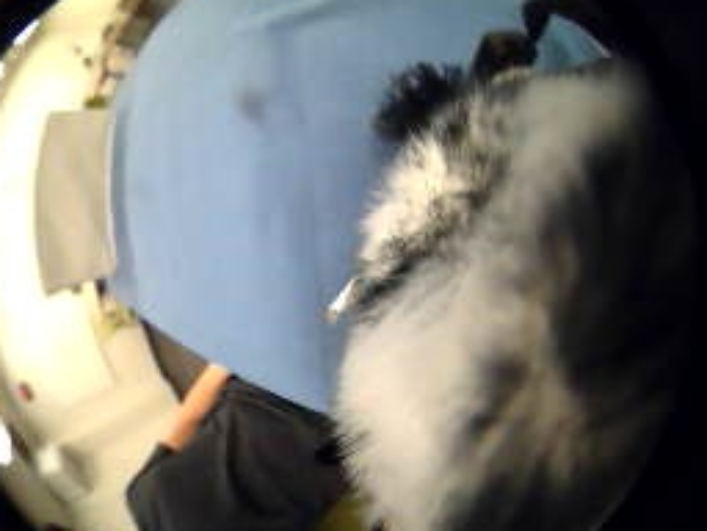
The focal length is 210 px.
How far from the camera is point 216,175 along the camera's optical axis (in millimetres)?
89

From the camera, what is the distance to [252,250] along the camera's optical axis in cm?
9.3

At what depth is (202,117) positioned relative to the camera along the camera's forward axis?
0.081 meters

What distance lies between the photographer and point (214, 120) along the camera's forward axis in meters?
0.080

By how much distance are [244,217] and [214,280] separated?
0.048 metres

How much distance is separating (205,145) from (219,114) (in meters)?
0.019

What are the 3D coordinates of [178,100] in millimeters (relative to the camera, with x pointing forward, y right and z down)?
(82, -107, -109)

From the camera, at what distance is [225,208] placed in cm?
9.2

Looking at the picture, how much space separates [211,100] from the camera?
0.252ft

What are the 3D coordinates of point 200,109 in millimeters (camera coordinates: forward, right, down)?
(80, -81, -90)

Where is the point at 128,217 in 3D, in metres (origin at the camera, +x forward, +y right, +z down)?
(0.137, -0.229, -0.047)

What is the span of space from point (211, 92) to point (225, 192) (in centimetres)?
6.1

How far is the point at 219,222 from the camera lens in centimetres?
9.5

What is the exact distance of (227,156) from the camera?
84 millimetres

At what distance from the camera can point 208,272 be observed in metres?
0.107
